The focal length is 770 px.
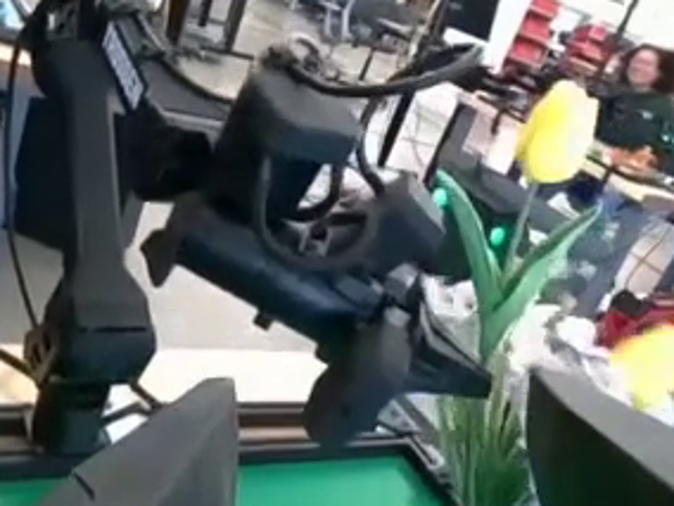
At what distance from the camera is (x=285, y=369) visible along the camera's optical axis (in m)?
0.91

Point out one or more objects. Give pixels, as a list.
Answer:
- person (646, 98)

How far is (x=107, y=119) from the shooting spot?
2.019 feet

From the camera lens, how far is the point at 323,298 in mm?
436

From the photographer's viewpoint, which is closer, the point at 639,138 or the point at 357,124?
the point at 357,124

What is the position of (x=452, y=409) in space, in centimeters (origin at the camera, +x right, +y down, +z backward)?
(7.1, 9.7, -47.7)

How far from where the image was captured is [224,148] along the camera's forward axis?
16.26 inches

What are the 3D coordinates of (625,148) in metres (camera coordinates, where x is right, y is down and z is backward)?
(1.426, -0.515, -3.911)

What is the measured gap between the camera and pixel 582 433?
8.8cm

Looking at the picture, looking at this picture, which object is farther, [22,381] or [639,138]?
[639,138]

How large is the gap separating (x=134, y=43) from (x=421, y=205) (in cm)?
25.7

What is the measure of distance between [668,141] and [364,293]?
12.055 feet

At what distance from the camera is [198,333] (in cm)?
254.0

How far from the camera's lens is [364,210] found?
433 mm

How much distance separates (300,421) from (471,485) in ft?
1.17

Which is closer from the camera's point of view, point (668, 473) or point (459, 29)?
point (668, 473)

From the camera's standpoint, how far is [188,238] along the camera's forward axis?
1.402 ft

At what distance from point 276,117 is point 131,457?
322mm
